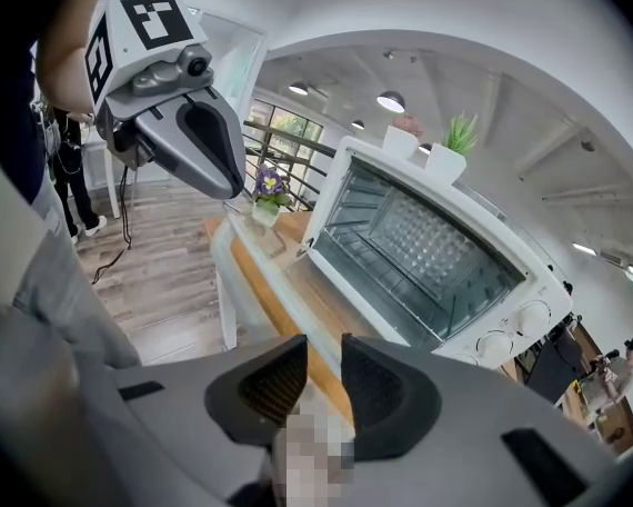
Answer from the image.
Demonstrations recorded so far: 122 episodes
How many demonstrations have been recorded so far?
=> So far, 122 episodes have been recorded.
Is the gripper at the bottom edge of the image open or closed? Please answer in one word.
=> Open
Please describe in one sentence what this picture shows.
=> The picture shows a white toaster oven with its door open on a wooden-topped table, with small potted plants nearby and gripper devices in the foreground of a bright room.
How far apart, point to point, are the point @ (x=432, y=249) and pixel (x=212, y=235)? (Unit: millimeters)
=> Estimated: 552 millimetres.
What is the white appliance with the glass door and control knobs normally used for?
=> It is normally used for toasting, baking or heating food.
